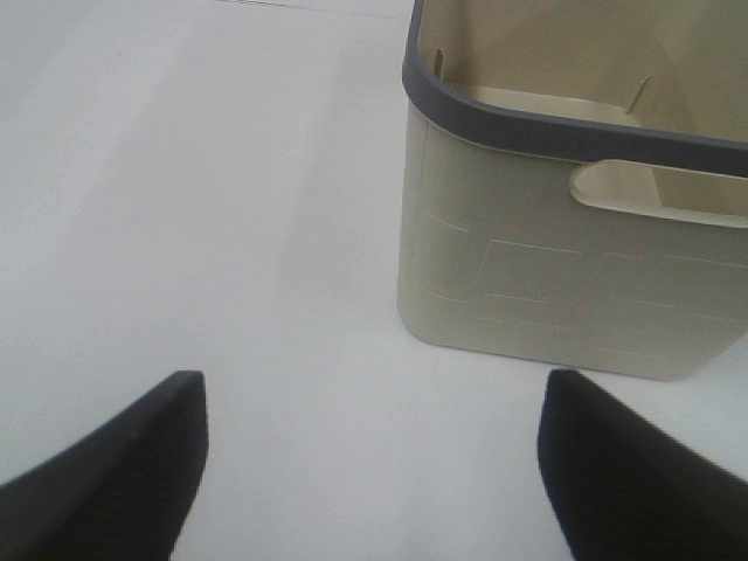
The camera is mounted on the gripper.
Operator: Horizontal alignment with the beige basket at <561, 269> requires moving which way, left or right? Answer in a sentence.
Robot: I'm going with right.
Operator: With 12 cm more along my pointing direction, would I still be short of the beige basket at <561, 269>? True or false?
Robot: True.
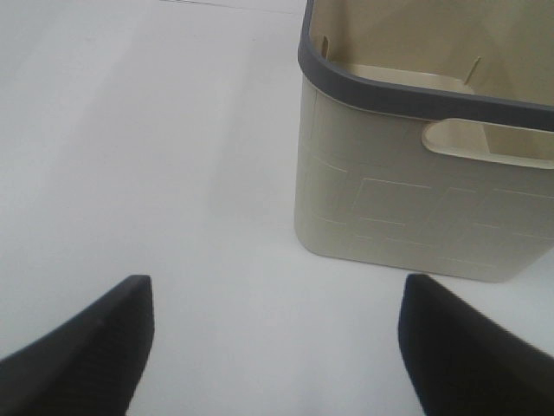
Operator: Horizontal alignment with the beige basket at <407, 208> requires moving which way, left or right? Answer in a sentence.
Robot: I'm going with right.
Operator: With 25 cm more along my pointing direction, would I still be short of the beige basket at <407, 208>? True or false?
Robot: False.
